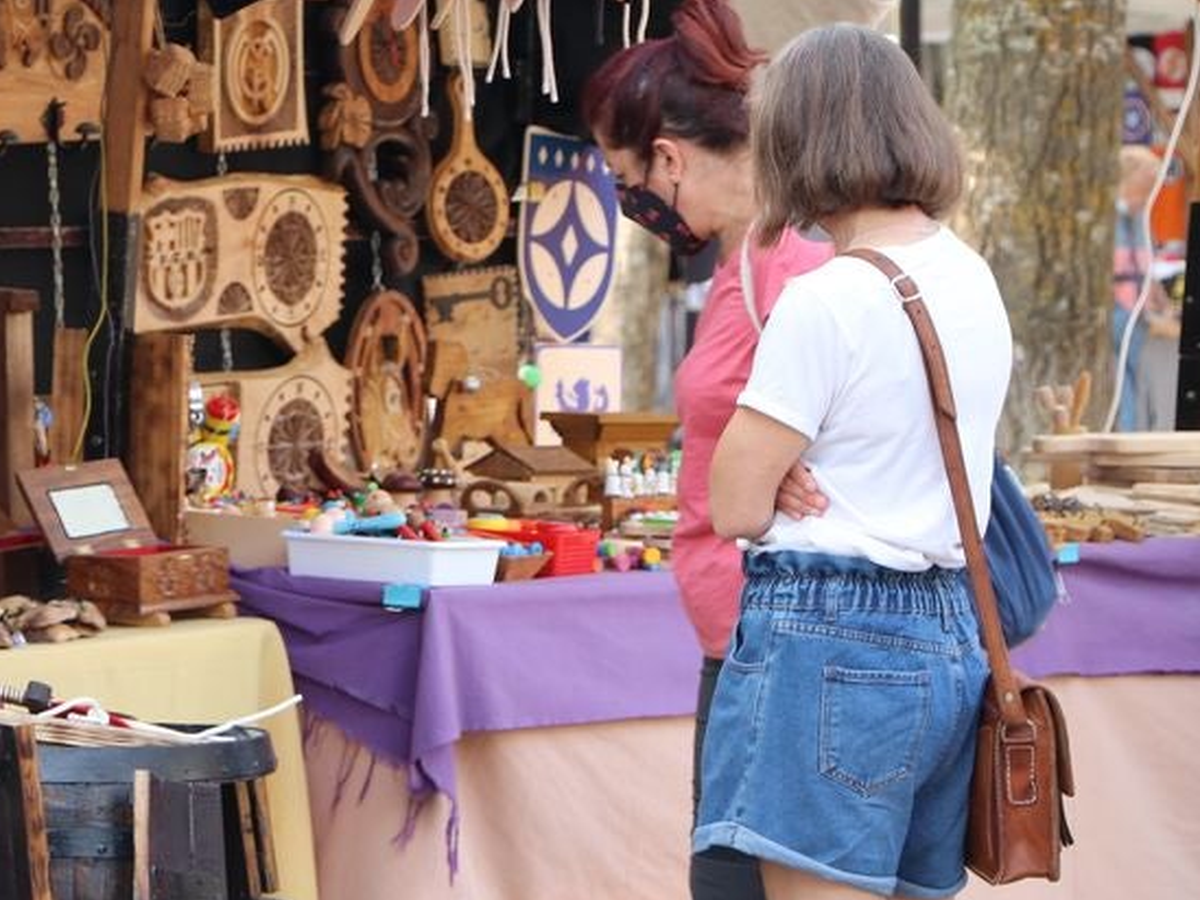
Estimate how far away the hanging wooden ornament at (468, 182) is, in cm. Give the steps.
Edge pixels: (460, 77), (471, 266)
Actual size ~ 42.7 cm
Size in pixels = sqrt((471 - 460)**2 + (266 - 77)**2) = 189 px
Focal length ~ 6670 px
Depth = focal length * actual size / size in pixels = 6670 * 42.7 / 189 = 1506.9 cm
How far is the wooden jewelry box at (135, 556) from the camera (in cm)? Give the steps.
Edge pixels: (37, 467), (215, 616)
Actual size ~ 37.7 cm
Size in pixels = sqrt((215 - 37)**2 + (616 - 467)**2) = 232 px
Depth = focal length * actual size / size in pixels = 6670 * 37.7 / 232 = 1083.9 cm
